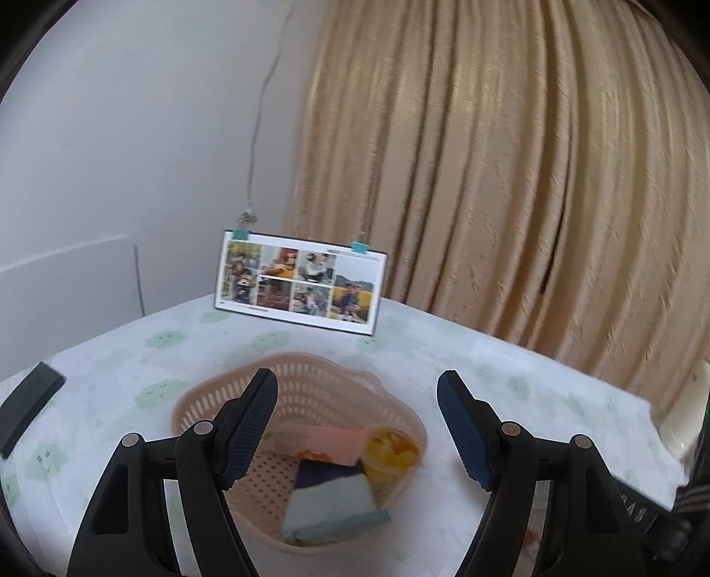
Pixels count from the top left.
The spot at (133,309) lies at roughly sixty-seven centimetres from the camera.
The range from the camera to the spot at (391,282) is one hundred centimetres.
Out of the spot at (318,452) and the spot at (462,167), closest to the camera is the spot at (318,452).
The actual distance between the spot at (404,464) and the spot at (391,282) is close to eighty-seven centimetres.
